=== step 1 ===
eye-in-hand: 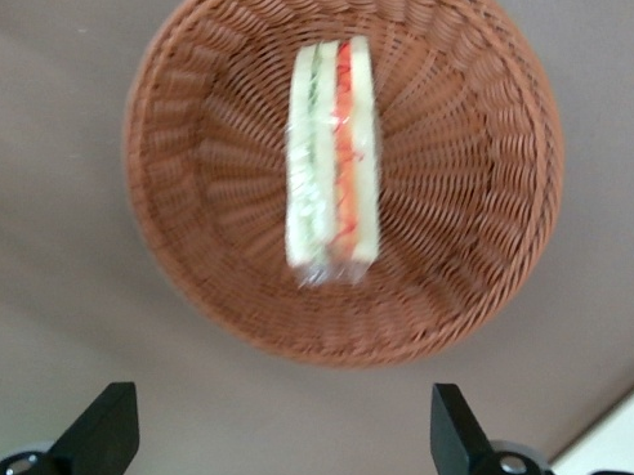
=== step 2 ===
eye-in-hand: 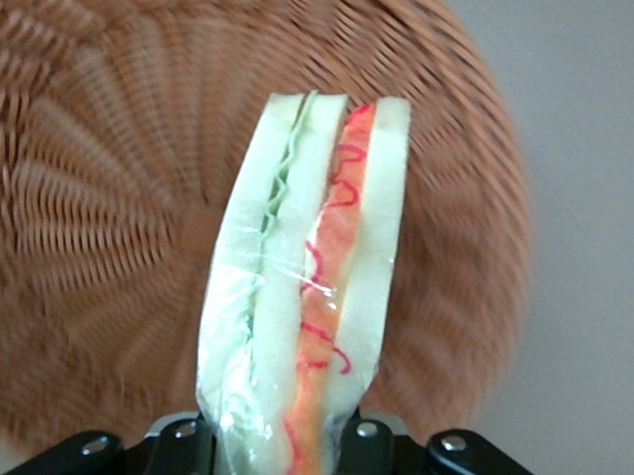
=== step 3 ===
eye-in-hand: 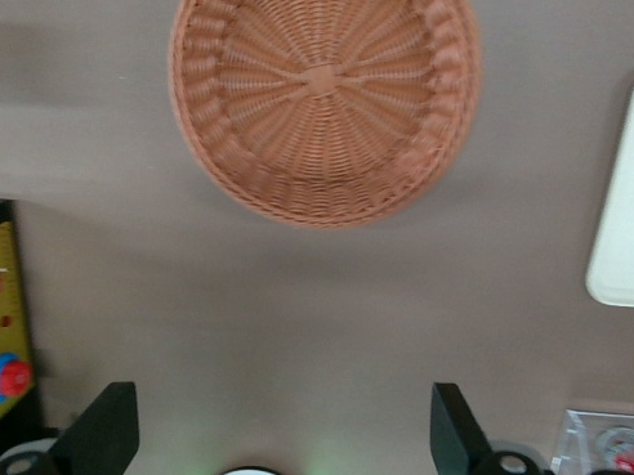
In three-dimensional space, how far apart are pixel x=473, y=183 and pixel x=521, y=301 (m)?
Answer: Approximately 0.157 meters.
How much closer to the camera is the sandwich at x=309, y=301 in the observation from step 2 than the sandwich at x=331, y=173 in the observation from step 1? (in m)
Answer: 0.150 meters.
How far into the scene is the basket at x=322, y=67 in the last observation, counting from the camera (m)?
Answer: Approximately 0.503 meters.
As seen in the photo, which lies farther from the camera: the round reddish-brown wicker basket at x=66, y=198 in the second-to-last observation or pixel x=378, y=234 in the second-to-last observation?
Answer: The round reddish-brown wicker basket at x=66, y=198 in the second-to-last observation.
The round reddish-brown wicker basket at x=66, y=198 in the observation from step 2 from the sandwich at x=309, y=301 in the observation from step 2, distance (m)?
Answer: Approximately 0.187 meters.
